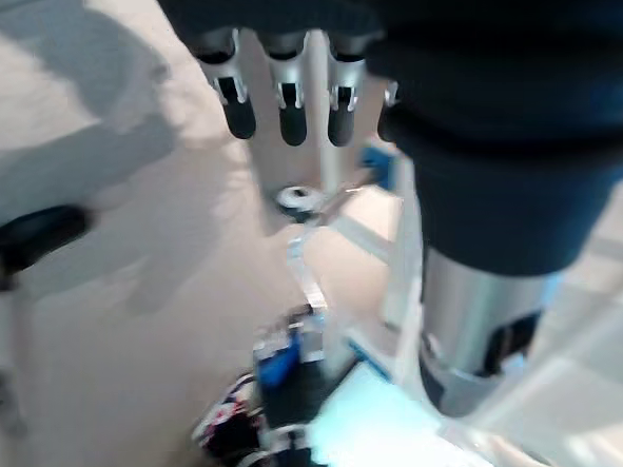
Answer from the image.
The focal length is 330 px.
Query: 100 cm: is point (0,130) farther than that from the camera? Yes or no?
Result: No.
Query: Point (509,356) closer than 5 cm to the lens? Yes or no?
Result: No.
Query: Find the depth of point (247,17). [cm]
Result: Around 6.8 cm.
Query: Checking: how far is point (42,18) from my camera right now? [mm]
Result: Maybe 462 mm.
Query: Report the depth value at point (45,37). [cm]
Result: 47.3 cm.
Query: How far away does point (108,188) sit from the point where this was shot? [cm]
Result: It's about 60.6 cm away.
